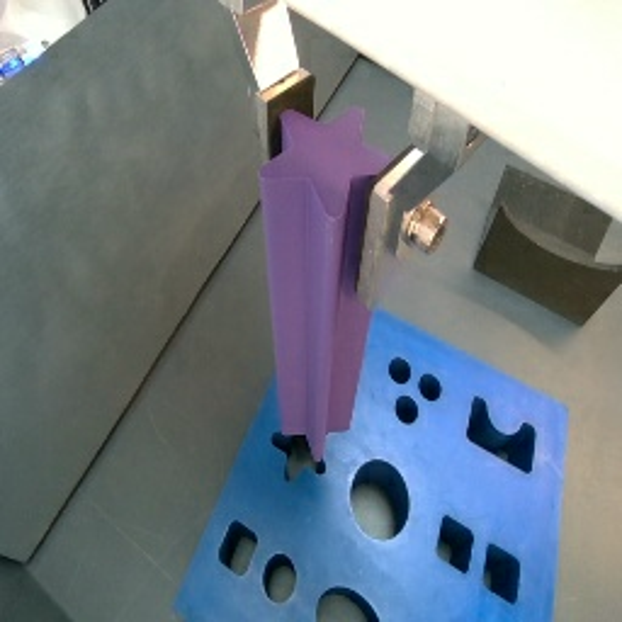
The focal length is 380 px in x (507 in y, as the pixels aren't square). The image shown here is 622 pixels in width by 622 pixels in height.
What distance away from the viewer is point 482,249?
1.343ft

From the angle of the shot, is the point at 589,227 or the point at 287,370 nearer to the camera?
the point at 287,370

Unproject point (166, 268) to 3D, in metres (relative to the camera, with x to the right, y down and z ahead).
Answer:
(-0.139, -0.034, 0.385)

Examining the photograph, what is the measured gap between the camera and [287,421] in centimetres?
21.4

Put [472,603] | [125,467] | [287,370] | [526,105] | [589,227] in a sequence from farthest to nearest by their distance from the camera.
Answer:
[589,227], [125,467], [472,603], [287,370], [526,105]

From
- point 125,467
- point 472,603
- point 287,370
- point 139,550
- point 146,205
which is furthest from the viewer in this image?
point 146,205

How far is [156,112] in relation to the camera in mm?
381

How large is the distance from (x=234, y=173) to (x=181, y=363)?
6.93 inches

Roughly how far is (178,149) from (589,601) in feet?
1.552

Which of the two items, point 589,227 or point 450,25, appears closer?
point 450,25

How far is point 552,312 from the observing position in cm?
40.6

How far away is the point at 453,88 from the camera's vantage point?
7.2 centimetres

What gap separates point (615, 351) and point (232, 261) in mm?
412

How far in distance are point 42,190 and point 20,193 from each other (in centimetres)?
1.5

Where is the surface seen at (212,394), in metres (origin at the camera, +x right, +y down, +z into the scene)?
(-0.088, 0.059, 0.367)

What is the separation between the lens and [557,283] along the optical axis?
1.258 ft

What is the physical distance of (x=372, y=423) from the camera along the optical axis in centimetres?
30.3

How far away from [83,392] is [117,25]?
0.259 m

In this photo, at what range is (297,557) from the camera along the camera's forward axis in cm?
26.4

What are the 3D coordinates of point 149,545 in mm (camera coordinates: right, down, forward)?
(-127, 144, 312)

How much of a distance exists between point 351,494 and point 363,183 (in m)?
0.234

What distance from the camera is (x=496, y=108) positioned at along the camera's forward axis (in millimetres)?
67
